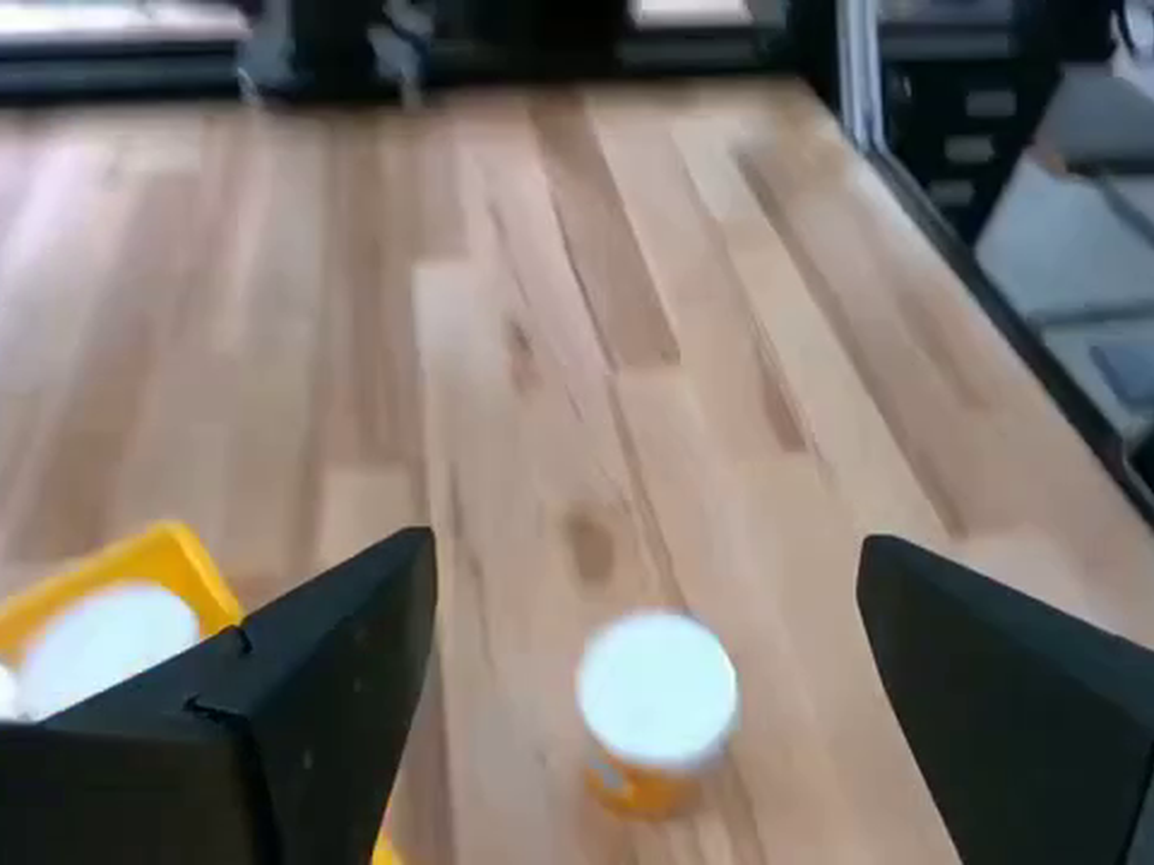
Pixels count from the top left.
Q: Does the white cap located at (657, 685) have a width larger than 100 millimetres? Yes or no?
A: no
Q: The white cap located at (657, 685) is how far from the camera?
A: 8.5 inches
